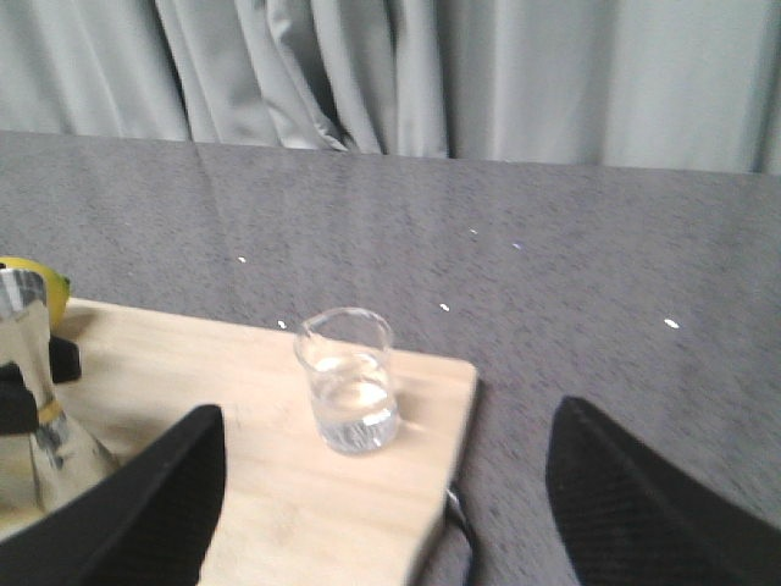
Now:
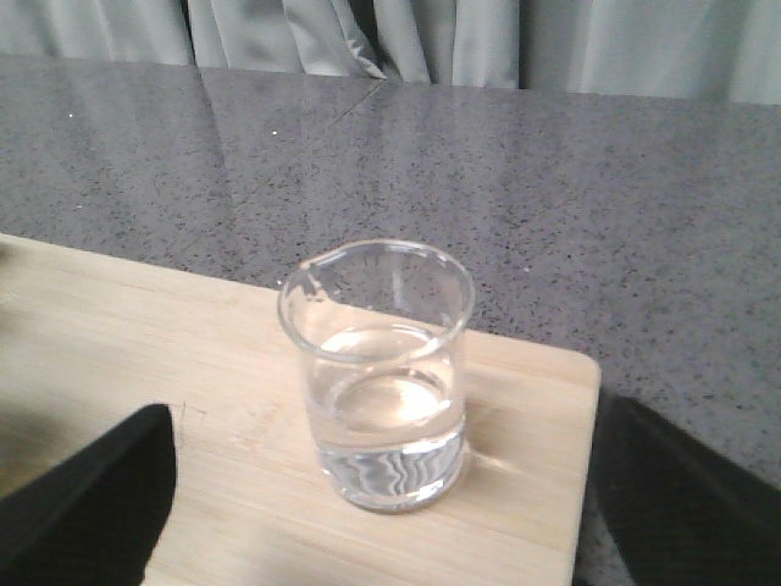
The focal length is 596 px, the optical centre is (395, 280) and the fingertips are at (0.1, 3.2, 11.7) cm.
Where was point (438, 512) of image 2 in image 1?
[382, 453]
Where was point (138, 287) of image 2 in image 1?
[192, 334]
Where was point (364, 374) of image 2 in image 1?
[339, 381]
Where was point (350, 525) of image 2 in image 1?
[337, 463]
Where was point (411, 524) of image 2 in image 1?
[369, 460]
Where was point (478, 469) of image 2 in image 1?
[404, 430]
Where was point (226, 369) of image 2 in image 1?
[258, 384]
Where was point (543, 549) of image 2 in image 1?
[436, 468]
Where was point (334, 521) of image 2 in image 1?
[328, 462]
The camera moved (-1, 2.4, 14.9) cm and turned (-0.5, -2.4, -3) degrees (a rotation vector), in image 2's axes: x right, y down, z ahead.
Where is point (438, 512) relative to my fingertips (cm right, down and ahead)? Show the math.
Same point in image 1: (382, 453)
Lens distortion: small
Without the rotation = (382, 453) rotated by (0.5, 2.4, 3) degrees = (398, 447)
Shift in y = 447 − 512 = -65 px
Pixels from centre = 447 − 280 = 167 px
Depth = (focal length × move down − pixels from centre × move ahead) / shift = (596 × 2.4 − 167 × 14.9) / (-65) = (1430.4 − 2488.3) / (-65) = -1057.9 / (-65) = 16.3 cm
Right of the camera = (x − centre x) × depth / focal length = (438 − 395) × 16.3 / 596 = 1.2 cm
Down from the camera = (y − centre y) × depth / focal length = (512 − 280) × 16.3 / 596 = 6.3 cm
Offset = (right, down, depth) − fingertips = (1.2, 6.3, 16.3) − (0.1, 3.2, 11.7) = (1.1, 3.1, 4.6) cm
If I closed now, would that point be between the fingertips? no
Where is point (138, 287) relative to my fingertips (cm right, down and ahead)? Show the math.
Same point in image 1: (192, 334)
Lens distortion: small
Without the rotation = (192, 334) rotated by (0.5, 2.4, 3) degrees = (217, 318)
Shift in x = 217 − 138 = 79 px
Pixels from centre = 217 − 395 = -178 px
Depth = (focal length × move right − pixels from centre × move ahead) / shift = (596 × (-1) − (-178) × 14.9) / 79 = (-596 − (-2652.2)) / 79 = 2056.2 / 79 = 26.0 cm
Right of the camera = (x − centre x) × depth / focal length = (138 − 395) × 26.0 / 596 = -11.2 cm
Down from the camera = (y − centre y) × depth / focal length = (287 − 280) × 26.0 / 596 = 0.3 cm
Offset = (right, down, depth) − fingertips = (-11.2, 0.3, 26.0) − (0.1, 3.2, 11.7) = (-11.3, -2.9, 14.3) cm
If I closed now, would that point be between the fingertips? no
